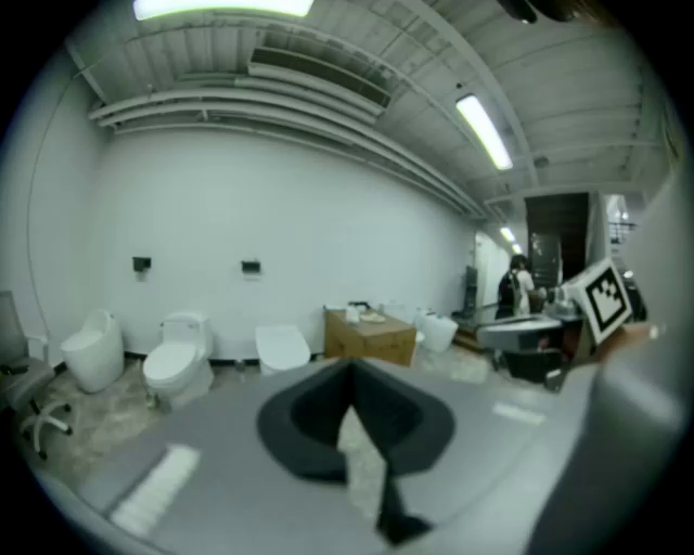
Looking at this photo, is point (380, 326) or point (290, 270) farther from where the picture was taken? Point (290, 270)
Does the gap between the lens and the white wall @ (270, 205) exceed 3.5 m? No
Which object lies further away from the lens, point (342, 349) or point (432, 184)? Point (432, 184)
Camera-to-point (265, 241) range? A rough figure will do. 1.4 m
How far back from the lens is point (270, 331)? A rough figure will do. 1.3 m
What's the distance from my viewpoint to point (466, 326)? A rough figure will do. 2.4 m
